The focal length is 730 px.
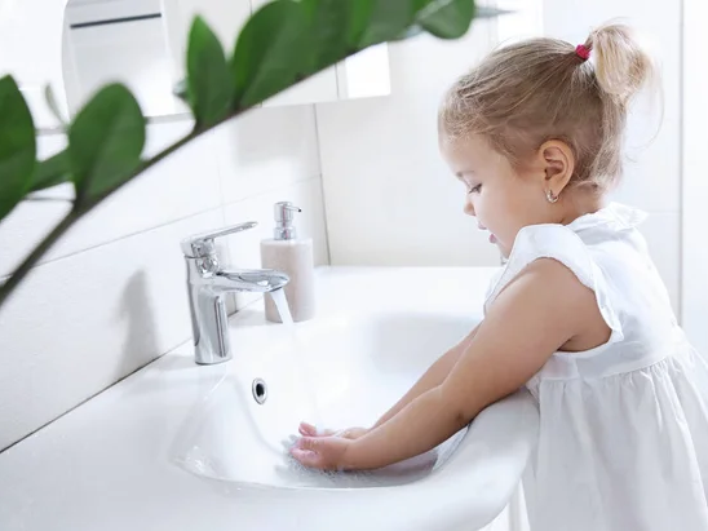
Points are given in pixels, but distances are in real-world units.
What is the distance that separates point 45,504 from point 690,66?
1121mm

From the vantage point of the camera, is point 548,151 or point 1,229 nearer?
point 1,229

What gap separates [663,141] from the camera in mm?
1237

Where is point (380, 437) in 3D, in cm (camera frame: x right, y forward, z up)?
(3, 74, -17)

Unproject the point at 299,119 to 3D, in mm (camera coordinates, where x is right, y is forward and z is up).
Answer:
(-97, 1291, 257)

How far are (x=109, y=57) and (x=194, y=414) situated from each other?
0.43 metres

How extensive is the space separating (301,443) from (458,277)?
1.67ft

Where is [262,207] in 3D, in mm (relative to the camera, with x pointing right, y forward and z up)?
(-143, 1152, 91)

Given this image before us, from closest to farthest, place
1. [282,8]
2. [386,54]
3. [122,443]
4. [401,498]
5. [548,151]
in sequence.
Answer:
[282,8] → [401,498] → [122,443] → [548,151] → [386,54]

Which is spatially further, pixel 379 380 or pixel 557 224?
pixel 379 380

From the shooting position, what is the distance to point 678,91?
1.21 m

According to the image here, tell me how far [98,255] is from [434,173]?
680 mm

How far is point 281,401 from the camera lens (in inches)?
35.6

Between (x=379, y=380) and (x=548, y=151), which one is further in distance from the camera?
(x=379, y=380)

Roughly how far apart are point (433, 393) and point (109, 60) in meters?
0.53

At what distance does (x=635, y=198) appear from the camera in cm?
127

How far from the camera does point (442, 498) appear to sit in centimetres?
51

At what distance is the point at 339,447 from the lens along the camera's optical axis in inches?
29.6

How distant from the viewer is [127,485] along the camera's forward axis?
22.6 inches

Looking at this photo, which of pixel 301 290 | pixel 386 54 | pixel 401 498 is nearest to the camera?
pixel 401 498

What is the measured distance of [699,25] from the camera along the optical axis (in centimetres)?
117

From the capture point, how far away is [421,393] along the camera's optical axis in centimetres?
83

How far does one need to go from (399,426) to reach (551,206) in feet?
1.07
